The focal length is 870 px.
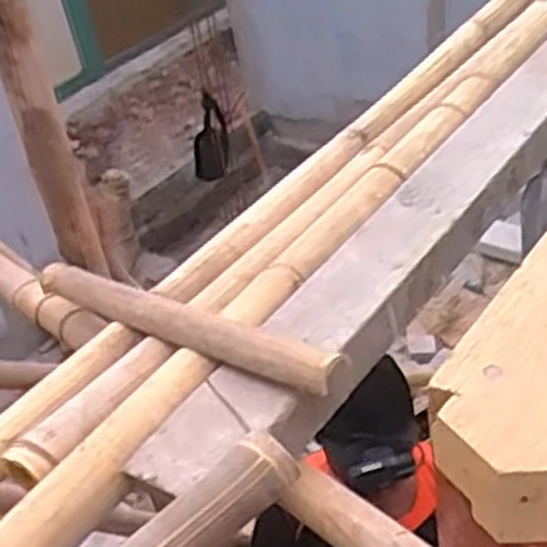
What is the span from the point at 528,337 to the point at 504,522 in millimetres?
96

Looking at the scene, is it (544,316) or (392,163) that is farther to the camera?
(392,163)

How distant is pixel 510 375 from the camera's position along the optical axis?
0.402 m

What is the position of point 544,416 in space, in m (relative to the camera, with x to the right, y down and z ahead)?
(0.122, 0.064, 0.376)

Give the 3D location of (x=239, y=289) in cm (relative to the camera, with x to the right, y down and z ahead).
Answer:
(-4.0, 2.0, 107.5)

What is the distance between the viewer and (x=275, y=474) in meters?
0.737

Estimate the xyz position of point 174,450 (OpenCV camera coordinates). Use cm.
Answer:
(-9.7, 17.4, 86.0)

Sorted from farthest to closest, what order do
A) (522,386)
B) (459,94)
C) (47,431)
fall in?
1. (459,94)
2. (47,431)
3. (522,386)

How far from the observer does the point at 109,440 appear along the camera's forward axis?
889 millimetres

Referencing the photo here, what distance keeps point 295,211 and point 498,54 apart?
0.489 meters

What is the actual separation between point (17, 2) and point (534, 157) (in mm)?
664

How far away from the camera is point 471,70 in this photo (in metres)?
1.397

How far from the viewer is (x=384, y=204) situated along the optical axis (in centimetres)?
111.9

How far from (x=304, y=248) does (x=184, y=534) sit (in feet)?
1.566

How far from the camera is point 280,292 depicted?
1038mm

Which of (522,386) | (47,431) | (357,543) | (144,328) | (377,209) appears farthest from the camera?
(377,209)

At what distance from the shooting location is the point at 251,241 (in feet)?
3.859

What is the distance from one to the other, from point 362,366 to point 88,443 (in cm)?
29.5

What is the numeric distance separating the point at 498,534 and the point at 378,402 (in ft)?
3.056

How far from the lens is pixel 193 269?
3.645 ft

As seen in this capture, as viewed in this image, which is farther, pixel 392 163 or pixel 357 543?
pixel 392 163

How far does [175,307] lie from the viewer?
1013mm
